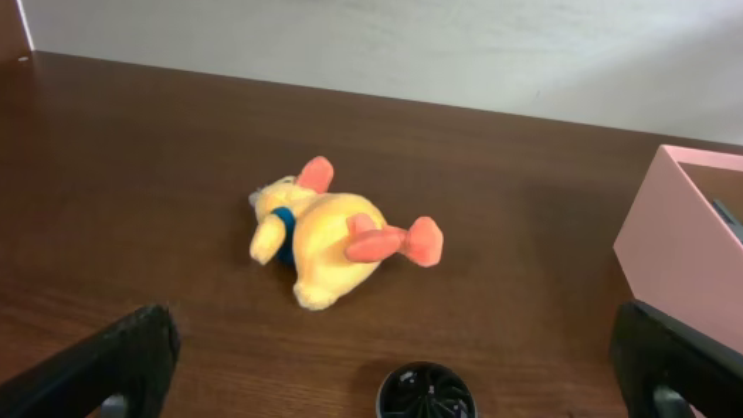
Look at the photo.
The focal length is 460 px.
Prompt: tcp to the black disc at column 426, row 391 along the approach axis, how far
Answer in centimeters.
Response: approx. 9.4cm

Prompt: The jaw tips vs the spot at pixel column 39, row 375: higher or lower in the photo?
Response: higher

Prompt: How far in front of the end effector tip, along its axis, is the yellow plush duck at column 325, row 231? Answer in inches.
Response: approx. 7.0in

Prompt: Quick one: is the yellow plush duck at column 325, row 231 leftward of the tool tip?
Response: yes

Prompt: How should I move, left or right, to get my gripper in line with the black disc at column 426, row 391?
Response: right

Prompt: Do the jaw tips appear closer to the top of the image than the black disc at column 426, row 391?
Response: yes

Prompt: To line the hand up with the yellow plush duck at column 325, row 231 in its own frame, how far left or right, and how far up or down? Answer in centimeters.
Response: 4.6cm left and 9.9cm down

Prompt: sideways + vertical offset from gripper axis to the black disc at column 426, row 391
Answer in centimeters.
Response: 1.6cm right and 14.2cm down

